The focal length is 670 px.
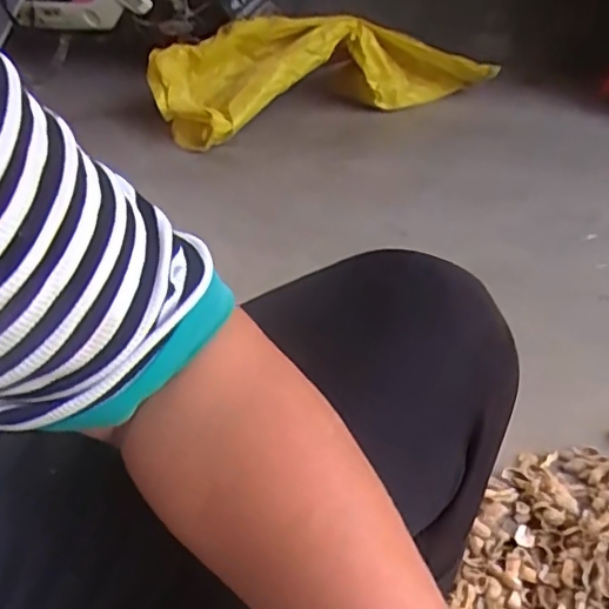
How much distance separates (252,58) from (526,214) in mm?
903

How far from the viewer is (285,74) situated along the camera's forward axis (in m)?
1.672

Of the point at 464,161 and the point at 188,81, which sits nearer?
the point at 464,161

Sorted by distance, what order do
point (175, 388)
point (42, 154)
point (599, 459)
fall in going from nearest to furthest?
point (42, 154) → point (175, 388) → point (599, 459)

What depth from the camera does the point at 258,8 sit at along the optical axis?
207.5cm

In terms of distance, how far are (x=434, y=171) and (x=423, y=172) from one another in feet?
0.084

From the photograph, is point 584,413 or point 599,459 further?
point 584,413

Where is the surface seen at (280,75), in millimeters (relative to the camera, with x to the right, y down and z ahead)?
(-60, -572, 1668)

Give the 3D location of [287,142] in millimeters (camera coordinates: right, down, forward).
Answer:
(-44, -417, 1724)

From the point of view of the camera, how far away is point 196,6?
6.551ft

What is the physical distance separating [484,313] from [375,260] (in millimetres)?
64

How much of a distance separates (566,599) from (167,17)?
6.372 feet

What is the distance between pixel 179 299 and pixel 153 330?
1.8 centimetres

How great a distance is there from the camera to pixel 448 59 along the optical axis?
1.659 meters

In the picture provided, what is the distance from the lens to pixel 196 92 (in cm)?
169.2

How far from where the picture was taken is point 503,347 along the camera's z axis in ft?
1.161

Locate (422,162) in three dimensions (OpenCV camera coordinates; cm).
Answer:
(24.1, -28.9, 136.0)

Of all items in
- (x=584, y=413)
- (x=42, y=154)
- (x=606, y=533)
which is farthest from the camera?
(x=584, y=413)

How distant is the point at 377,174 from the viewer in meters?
1.447

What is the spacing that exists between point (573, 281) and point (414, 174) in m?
0.419

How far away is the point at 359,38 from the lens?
66.16 inches

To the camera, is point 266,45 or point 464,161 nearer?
point 464,161

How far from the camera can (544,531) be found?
2.202 feet
